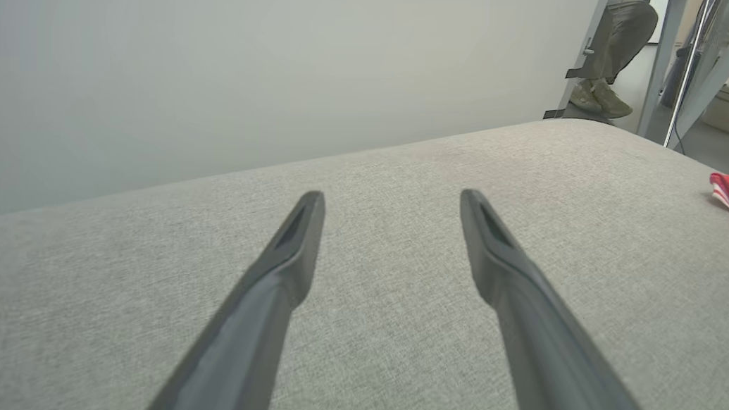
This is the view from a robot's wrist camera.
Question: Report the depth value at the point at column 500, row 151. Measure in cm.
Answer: 39.8 centimetres.

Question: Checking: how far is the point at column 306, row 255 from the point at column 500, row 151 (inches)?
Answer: 14.5 inches.

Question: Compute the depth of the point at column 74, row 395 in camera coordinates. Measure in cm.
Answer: 15.6 centimetres.

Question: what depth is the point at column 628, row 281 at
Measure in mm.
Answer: 231 millimetres.

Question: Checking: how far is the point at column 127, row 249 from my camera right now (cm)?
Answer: 23.1 centimetres.

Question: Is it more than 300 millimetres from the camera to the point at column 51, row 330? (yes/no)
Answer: No.

